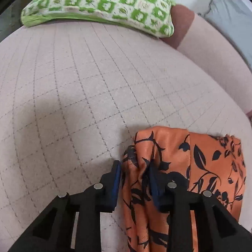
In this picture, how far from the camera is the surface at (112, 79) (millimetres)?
~147mm.
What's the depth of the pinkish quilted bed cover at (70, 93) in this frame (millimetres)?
~117mm.
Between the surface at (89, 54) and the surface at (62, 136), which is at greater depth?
The surface at (89, 54).
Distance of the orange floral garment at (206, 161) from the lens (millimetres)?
~106mm.
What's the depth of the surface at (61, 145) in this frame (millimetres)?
~92mm.
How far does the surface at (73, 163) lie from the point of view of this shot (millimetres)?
~89mm.
